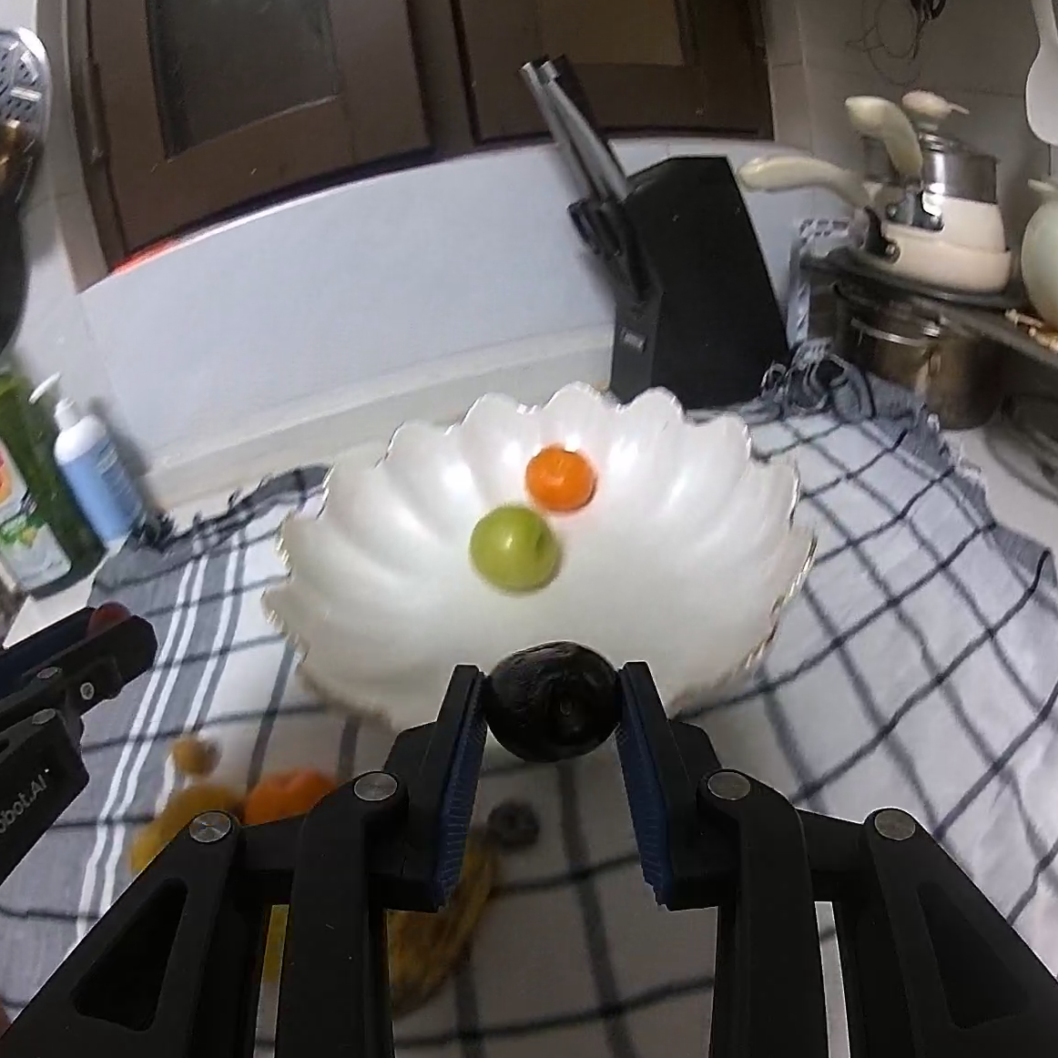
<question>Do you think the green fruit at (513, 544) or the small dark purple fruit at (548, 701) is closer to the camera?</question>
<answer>The small dark purple fruit.</answer>
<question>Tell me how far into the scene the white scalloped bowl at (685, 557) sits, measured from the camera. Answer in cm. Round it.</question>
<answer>~33 cm.</answer>
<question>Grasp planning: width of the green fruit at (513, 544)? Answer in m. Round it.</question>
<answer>~0.05 m.</answer>
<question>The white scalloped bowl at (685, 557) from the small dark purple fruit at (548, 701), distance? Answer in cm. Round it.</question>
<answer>~24 cm.</answer>
